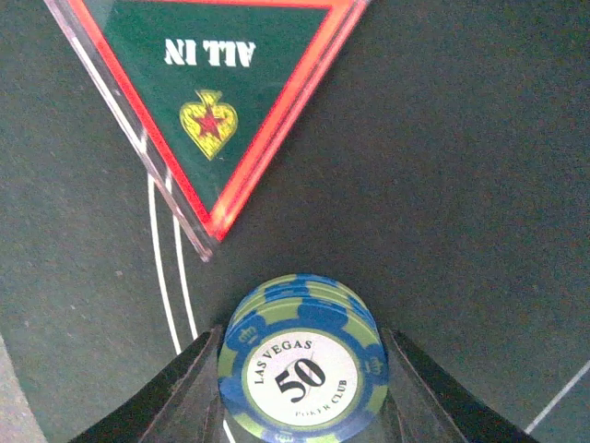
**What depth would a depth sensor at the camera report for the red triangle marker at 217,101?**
79 millimeters

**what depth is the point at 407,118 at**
85 millimeters

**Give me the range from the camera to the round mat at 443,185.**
89 millimeters

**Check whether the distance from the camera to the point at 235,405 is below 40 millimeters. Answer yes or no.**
no

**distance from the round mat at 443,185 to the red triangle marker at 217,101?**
57 millimeters

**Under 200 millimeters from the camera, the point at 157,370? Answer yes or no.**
yes

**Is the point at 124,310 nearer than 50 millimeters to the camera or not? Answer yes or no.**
no

